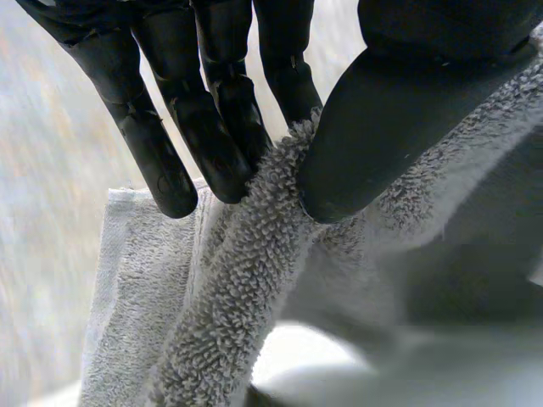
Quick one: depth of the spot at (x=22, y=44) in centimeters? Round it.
Looks like 53 cm.
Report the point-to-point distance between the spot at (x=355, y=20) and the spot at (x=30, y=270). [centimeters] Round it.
My estimate is 74 cm.
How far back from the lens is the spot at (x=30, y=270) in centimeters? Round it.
It's 54 cm away.
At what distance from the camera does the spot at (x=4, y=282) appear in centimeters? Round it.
53 cm.
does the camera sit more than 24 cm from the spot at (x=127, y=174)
Yes
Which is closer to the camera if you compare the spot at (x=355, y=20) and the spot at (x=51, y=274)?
Pretty sure it's the spot at (x=51, y=274).
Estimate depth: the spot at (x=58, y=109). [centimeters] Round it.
About 54 cm from the camera.
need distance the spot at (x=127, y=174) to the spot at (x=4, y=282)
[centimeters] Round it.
Looks like 26 cm.
